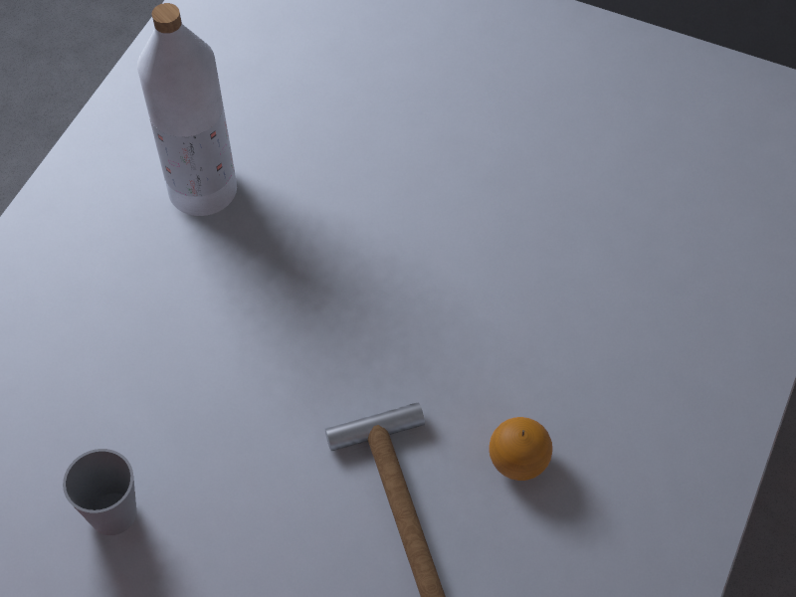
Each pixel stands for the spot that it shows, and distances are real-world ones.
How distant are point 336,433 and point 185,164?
1.238 feet

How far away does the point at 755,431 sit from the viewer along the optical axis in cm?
152.8

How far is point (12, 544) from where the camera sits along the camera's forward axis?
4.789 feet

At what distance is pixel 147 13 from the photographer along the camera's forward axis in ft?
9.82

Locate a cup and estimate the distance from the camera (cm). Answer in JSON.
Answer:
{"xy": [101, 490], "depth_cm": 147.7}

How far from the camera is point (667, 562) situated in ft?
4.74

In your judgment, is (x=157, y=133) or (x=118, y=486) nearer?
(x=118, y=486)

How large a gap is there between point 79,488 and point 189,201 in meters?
0.41

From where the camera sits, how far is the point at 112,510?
1.40m

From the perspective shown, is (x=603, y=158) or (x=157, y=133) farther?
(x=603, y=158)

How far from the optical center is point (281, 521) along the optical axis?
147.2 cm

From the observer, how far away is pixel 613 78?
181.7cm

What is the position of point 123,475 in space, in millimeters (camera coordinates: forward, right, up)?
(1449, -295, -190)

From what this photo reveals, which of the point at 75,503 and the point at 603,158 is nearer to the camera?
the point at 75,503

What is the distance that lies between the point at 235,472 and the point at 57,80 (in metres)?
1.63

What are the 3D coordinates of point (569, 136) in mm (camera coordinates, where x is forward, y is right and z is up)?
(1762, 224, 211)

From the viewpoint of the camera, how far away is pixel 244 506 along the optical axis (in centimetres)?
148.2

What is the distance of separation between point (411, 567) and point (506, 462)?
152 mm

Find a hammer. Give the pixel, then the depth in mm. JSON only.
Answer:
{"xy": [394, 483], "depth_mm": 1469}
